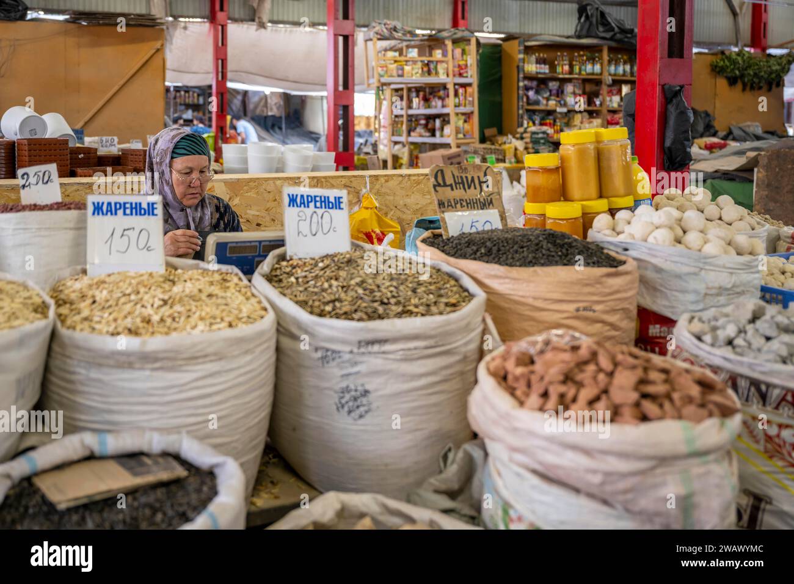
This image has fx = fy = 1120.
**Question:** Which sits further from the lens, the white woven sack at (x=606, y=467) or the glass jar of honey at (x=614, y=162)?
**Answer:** The glass jar of honey.

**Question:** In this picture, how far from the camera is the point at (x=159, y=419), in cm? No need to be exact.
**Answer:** Around 227 cm.

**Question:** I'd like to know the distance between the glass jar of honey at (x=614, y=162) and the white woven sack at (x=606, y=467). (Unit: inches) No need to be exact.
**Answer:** Around 64 in.

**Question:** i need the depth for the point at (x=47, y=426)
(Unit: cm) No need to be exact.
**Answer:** Around 232 cm.

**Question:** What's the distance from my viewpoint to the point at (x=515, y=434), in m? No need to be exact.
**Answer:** Around 2.11 m.

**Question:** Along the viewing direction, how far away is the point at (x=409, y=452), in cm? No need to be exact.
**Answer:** Around 246 cm.

